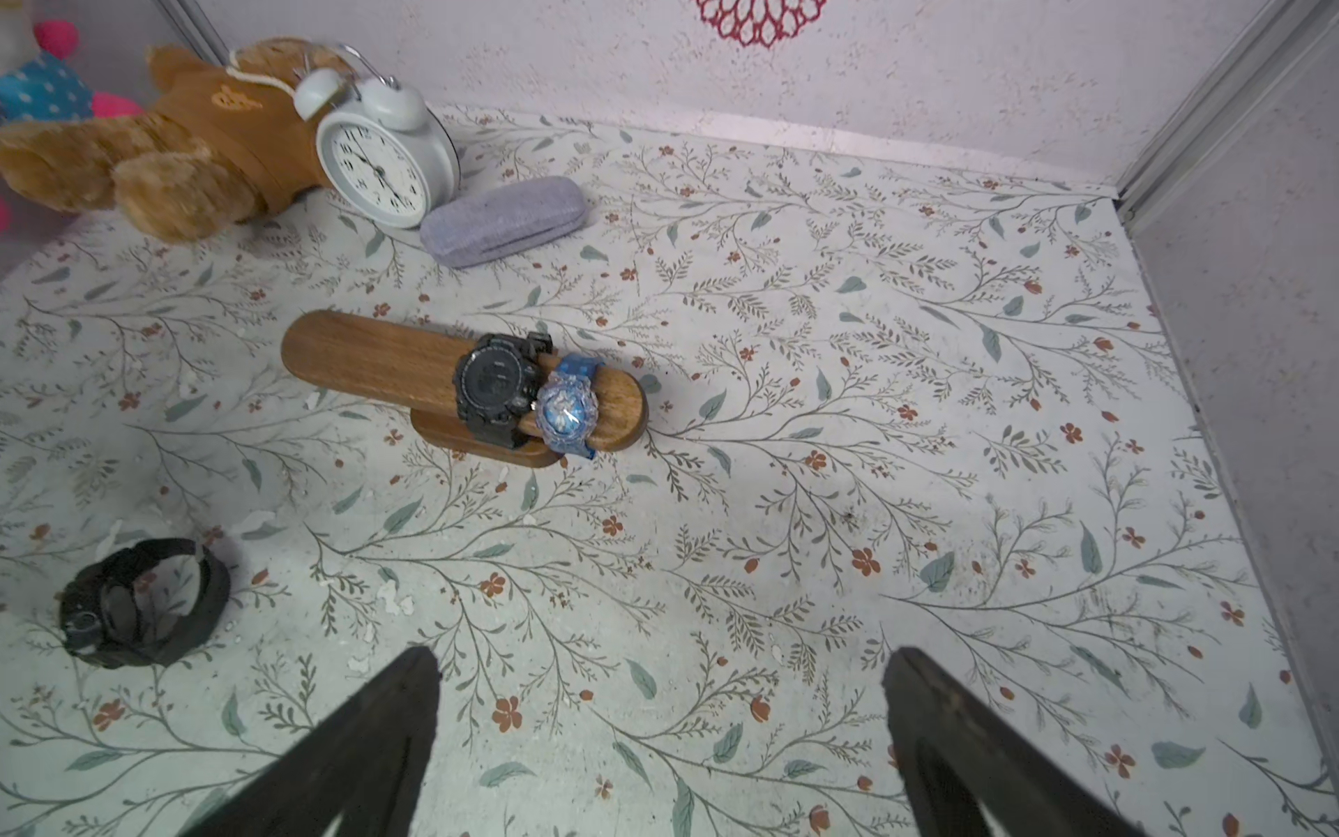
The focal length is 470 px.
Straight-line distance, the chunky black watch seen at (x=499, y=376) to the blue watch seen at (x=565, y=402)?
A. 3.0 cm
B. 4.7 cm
B. 4.7 cm
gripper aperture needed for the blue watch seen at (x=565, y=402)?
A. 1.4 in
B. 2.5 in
A. 1.4 in
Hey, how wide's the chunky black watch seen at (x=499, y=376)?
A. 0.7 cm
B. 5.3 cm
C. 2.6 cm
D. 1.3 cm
B. 5.3 cm
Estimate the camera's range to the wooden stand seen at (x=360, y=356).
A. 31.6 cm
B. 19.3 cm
A. 31.6 cm
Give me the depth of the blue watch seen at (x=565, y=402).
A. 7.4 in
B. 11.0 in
B. 11.0 in
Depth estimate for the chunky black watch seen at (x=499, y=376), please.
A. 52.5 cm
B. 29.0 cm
B. 29.0 cm
